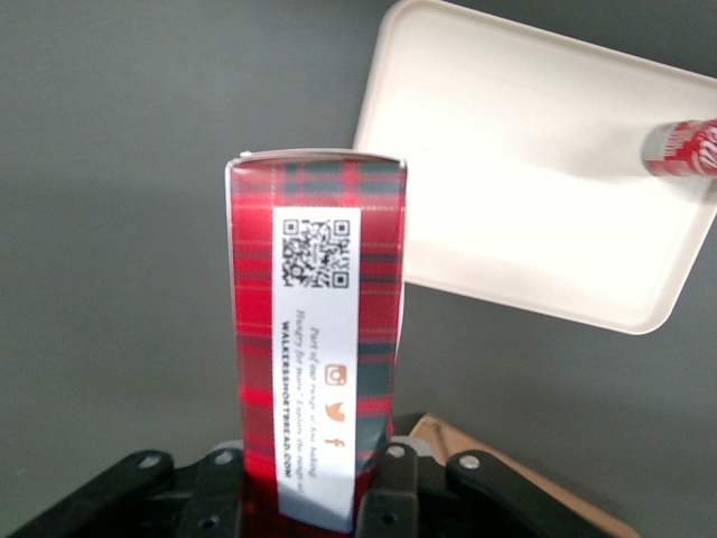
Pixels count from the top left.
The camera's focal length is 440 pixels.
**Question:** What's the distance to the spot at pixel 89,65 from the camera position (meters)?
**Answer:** 0.414 meters

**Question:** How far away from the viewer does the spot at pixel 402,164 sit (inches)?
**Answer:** 3.4 inches

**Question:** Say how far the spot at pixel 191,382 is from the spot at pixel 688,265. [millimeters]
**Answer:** 571 millimeters

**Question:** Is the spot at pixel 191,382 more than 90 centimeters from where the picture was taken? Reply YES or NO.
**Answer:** NO

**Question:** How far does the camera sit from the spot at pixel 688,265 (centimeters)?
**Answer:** 47.1 centimeters

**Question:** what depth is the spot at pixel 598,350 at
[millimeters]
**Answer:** 497 millimeters

